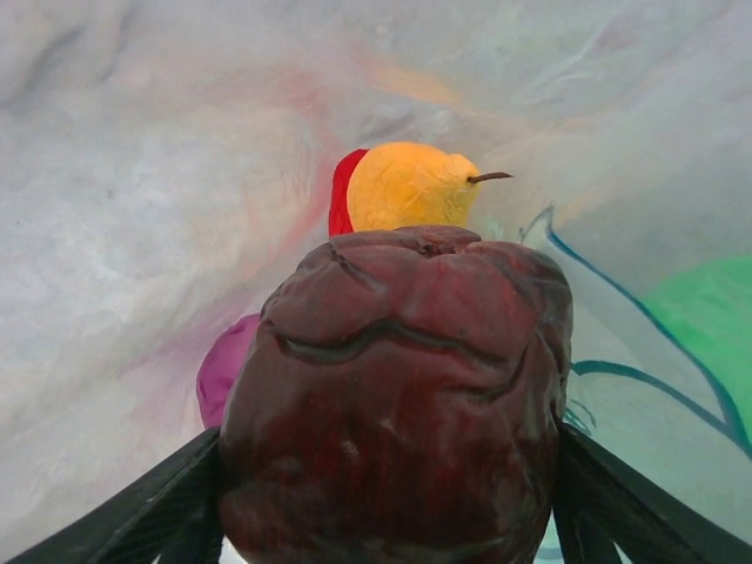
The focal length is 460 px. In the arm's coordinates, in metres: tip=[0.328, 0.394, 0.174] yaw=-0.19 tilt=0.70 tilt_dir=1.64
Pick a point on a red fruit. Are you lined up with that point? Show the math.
Red fruit: at (390, 431)
Where the gripper would land if lowered vertically: (390, 450)
Error right in the picture ≈ 0.005 m
Error up in the picture ≈ 0.006 m
Picture right, in the arm's axes = (cos(yaw), sin(yaw)) = (cos(-0.19), sin(-0.19)) = (0.982, -0.189)
Picture up, in the arm's axes = (-sin(yaw), cos(yaw)) = (0.189, 0.982)
Move = error right × picture right + error up × picture up = 0.005 × (0.982, -0.189) + 0.006 × (0.189, 0.982) = (0.006, 0.005) m
New position = tip + move = (0.328, 0.394) + (0.006, 0.005) = (0.334, 0.399) m
Length of the move = √(0.006² + 0.005²) = 0.008 m
Lined up (within 0.02 m)? 0.008 < 0.02, so yes
